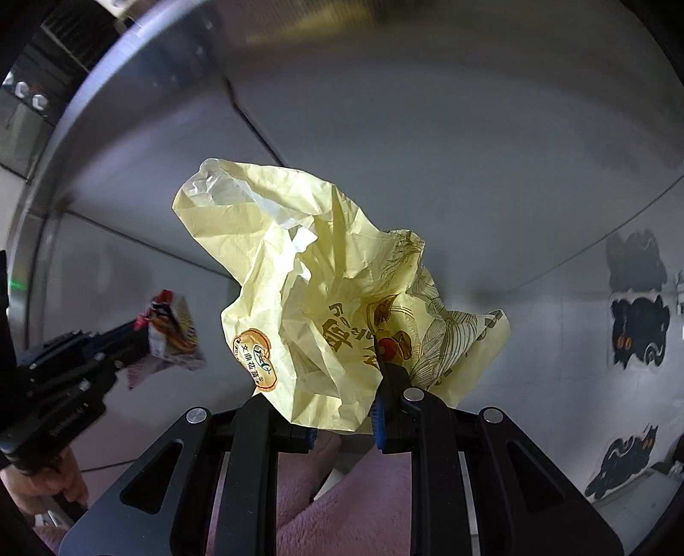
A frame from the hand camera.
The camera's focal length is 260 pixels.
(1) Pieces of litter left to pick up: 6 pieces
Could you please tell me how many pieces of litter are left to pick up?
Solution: 6 pieces
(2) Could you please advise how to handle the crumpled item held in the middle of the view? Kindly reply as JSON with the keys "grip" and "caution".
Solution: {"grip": "pinch a gathered fold gently but firmly", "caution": "move slowly, as the thin material could tear or slip"}
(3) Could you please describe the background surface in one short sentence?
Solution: The background is a smooth grey surface with thin dark seam lines.
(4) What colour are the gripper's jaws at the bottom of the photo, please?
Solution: Mostly black
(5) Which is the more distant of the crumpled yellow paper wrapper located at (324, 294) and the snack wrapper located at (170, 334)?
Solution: snack wrapper
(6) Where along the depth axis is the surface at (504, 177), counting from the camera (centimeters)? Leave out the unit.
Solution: 16.8
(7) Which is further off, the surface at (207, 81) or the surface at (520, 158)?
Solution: surface at (520, 158)
